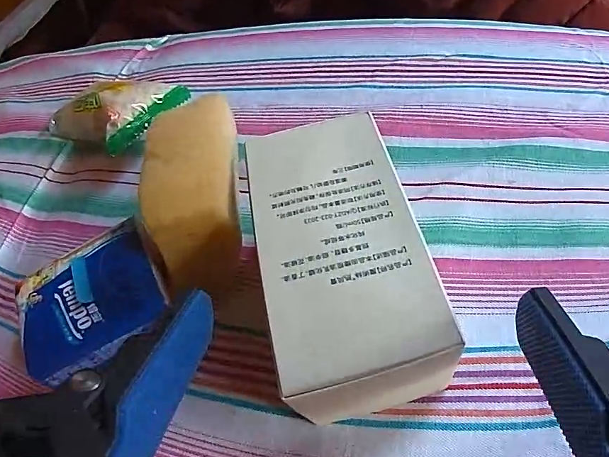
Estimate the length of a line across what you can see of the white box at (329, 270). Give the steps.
True size ≈ 4.9 cm
Endpoints: (262, 288), (427, 246)
Apparent size = sqrt((427 - 262)^2 + (288 - 246)^2) = 170 px
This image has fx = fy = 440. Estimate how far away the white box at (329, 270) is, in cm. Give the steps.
Depth = focal length * true size / apparent size = 440 * 4.9 / 170 = 12.7 cm
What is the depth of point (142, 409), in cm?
6.7
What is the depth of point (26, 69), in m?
0.355
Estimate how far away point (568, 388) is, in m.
0.076
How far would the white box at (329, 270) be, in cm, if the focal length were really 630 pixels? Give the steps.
Depth = focal length * true size / apparent size = 630 * 4.9 / 170 = 18.2 cm
